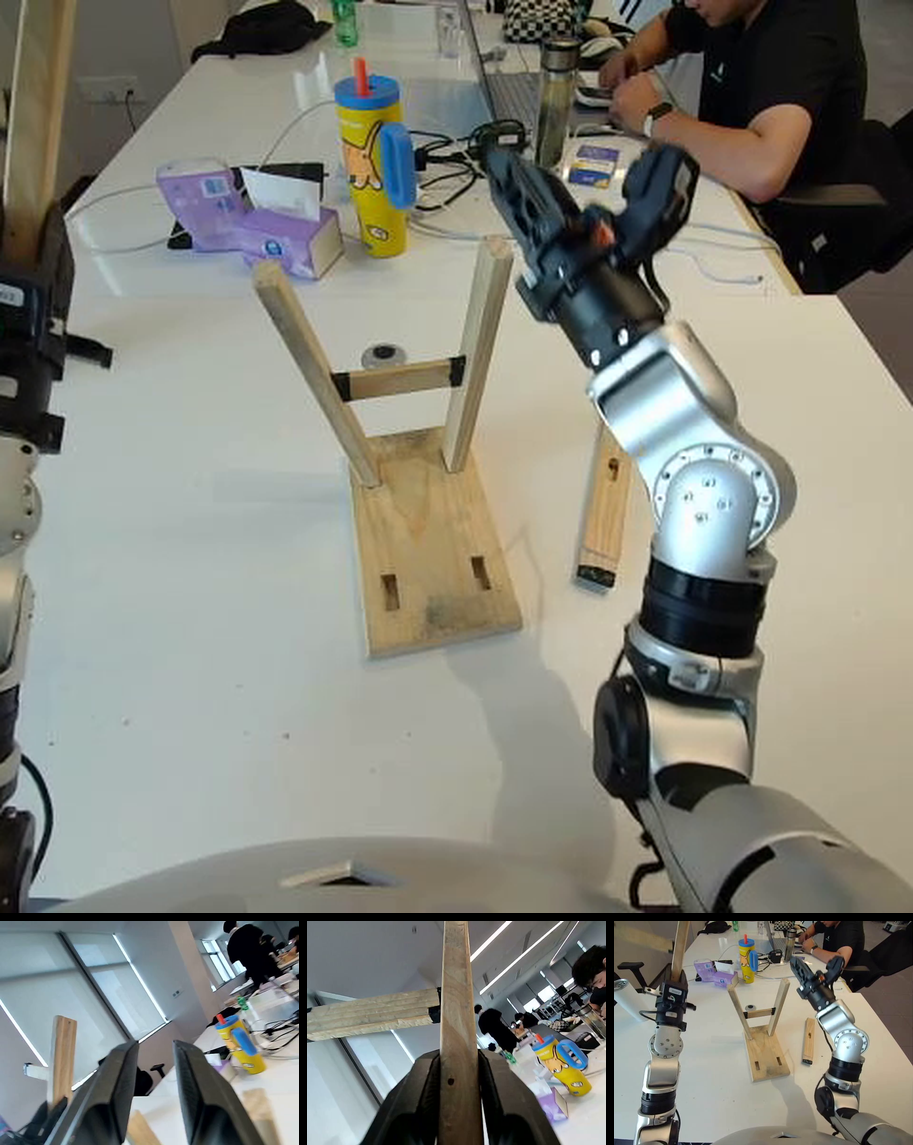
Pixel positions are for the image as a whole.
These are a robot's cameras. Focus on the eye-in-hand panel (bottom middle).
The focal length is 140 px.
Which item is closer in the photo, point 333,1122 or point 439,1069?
point 439,1069

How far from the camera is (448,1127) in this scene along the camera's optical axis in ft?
0.247

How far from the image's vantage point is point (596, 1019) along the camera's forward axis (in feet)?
2.183

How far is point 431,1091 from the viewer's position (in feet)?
0.229

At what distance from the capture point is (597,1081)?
18.54 inches

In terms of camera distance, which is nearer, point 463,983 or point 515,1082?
point 515,1082

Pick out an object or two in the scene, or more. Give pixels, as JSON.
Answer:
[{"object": "crossbar", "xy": [372, 1017]}]

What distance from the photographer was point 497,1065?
74 millimetres

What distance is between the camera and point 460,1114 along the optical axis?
0.253 feet

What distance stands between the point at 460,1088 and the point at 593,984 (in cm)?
118.3

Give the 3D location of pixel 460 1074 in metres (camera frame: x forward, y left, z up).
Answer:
(0.083, 0.000, -0.019)

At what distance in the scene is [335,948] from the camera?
1.567 metres

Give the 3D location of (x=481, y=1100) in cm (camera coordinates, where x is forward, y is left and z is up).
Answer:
(8.0, -1.2, -3.3)

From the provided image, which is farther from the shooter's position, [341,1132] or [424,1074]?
[341,1132]

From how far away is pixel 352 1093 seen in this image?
5.055ft

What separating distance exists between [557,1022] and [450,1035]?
1582 millimetres

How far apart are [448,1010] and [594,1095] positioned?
0.563 meters
